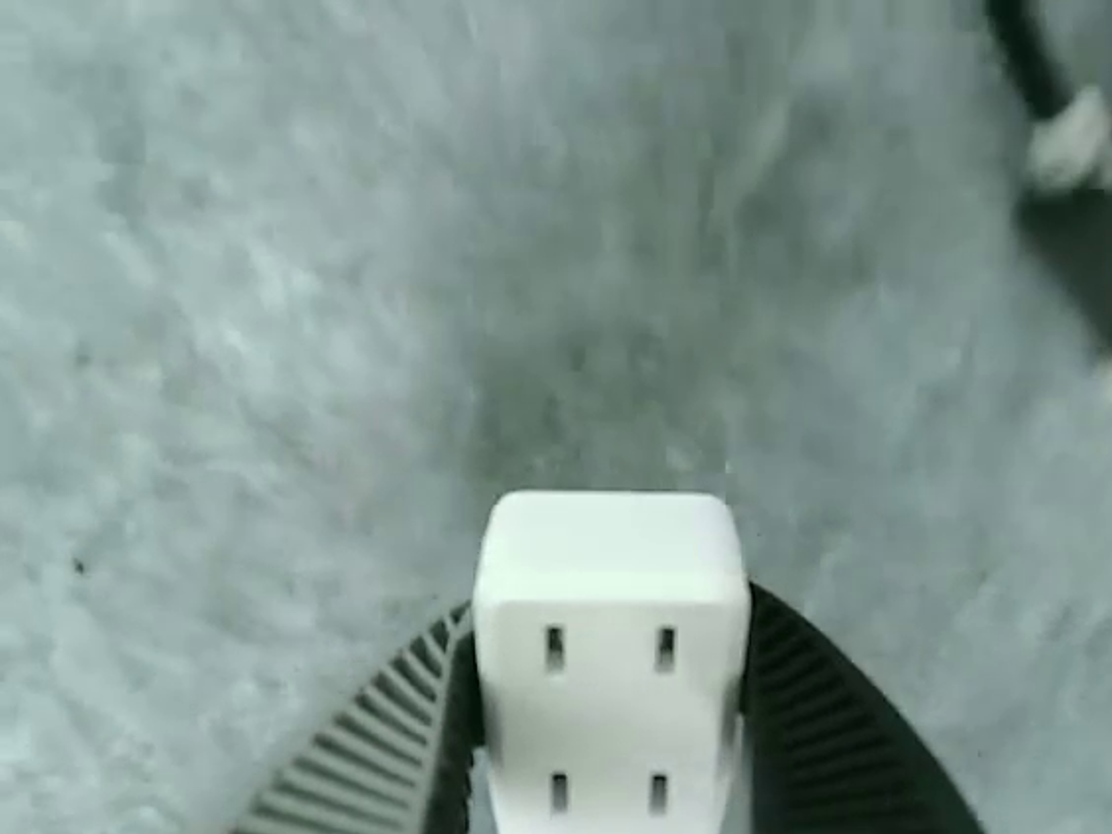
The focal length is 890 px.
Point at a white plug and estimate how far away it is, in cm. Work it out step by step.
Location: (612, 596)
Endpoints: (482, 683), (739, 687)
Size in the image = sqrt((739 - 482)^2 + (687 - 683)^2) = 257 px
True size ≈ 3.4 cm
Distance = focal length * true size / size in the image = 890 * 3.4 / 257 = 11.8 cm
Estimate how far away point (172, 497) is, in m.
0.135
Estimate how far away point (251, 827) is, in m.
0.088
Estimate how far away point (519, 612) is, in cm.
11.5
